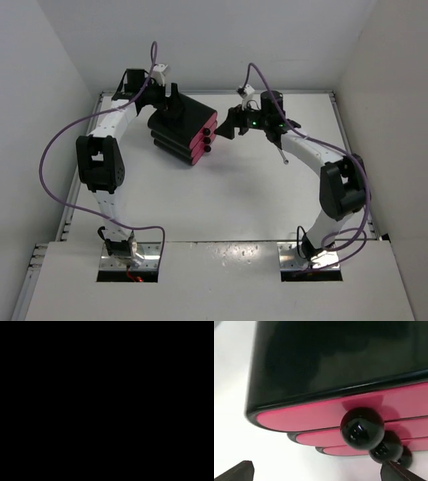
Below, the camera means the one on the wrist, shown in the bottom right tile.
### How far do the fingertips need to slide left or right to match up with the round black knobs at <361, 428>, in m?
0.029 metres right.

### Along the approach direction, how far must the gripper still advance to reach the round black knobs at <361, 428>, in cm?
Roughly 2.9 centimetres.

